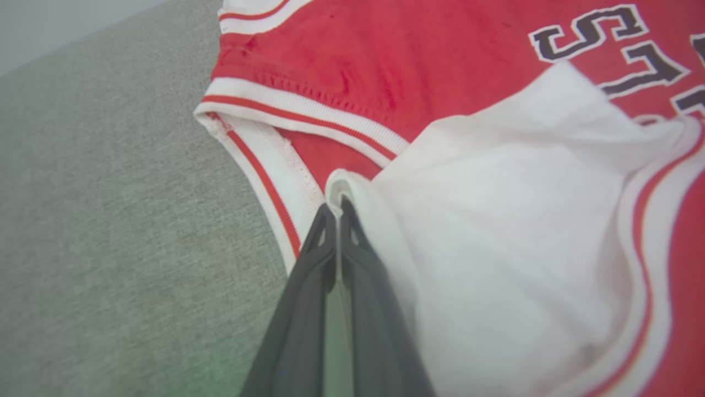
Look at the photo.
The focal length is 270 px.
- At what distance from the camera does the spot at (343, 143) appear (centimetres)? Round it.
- Roughly 12 centimetres
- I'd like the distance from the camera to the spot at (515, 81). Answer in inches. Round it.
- Roughly 5 inches
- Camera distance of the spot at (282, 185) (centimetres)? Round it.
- Roughly 11 centimetres
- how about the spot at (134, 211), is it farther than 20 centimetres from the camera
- No
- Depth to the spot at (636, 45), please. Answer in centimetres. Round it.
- Roughly 12 centimetres
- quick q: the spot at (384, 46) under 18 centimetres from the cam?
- Yes
